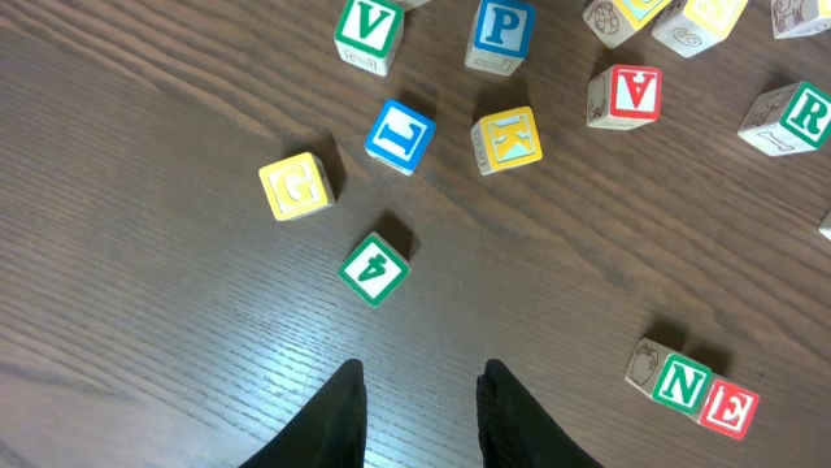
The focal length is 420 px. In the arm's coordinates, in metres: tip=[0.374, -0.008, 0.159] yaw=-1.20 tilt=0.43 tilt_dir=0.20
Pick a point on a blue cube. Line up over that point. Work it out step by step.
Blue cube: pixel (403, 131)
Going straight down, the gripper lands at: (397, 288)
Error right in the image ~ 0.002 m
Error up in the image ~ 0.085 m
Image right, in the arm's axes = (cos(yaw), sin(yaw)) = (cos(-1.20), sin(-1.20)) = (0.362, -0.932)
Image up, in the arm's axes = (-sin(yaw), cos(yaw)) = (0.932, 0.362)
Move = error right * image right + error up * image up = 0.002 * (0.362, -0.932) + 0.085 * (0.932, 0.362) = (0.080, 0.029) m
Goal = tip + move = (0.374, -0.008) + (0.080, 0.029) = (0.454, 0.021) m
Distance to move = sqrt(0.080**2 + 0.029**2) = 0.085 m
Lined up to begin with (within 0.02 m)? 0.085 >= 0.02, so no
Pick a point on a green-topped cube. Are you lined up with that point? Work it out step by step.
Green-topped cube: pixel (373, 272)
Going straight down, the gripper lands at: (397, 288)
Error right in the image ~ -0.013 m
Error up in the image ~ 0.010 m
Image right, in the arm's axes = (cos(yaw), sin(yaw)) = (cos(-1.20), sin(-1.20)) = (0.362, -0.932)
Image up, in the arm's axes = (-sin(yaw), cos(yaw)) = (0.932, 0.362)
Move = error right * image right + error up * image up = -0.013 * (0.362, -0.932) + 0.010 * (0.932, 0.362) = (0.005, 0.016) m
Goal = tip + move = (0.374, -0.008) + (0.005, 0.016) = (0.379, 0.008) m
Distance to move = sqrt(0.005**2 + 0.016**2) = 0.017 m
Lined up (within 0.02 m)? 0.017 < 0.02, so yes
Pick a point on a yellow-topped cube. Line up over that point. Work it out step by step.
Yellow-topped cube: pixel (295, 182)
Going straight down, the gripper lands at: (397, 288)
Error right in the image ~ -0.055 m
Error up in the image ~ 0.057 m
Image right, in the arm's axes = (cos(yaw), sin(yaw)) = (cos(-1.20), sin(-1.20)) = (0.362, -0.932)
Image up, in the arm's axes = (-sin(yaw), cos(yaw)) = (0.932, 0.362)
Move = error right * image right + error up * image up = -0.055 * (0.362, -0.932) + 0.057 * (0.932, 0.362) = (0.033, 0.072) m
Goal = tip + move = (0.374, -0.008) + (0.033, 0.072) = (0.407, 0.064) m
Distance to move = sqrt(0.033**2 + 0.072**2) = 0.079 m
Lined up to begin with (within 0.02 m)? 0.079 >= 0.02, so no
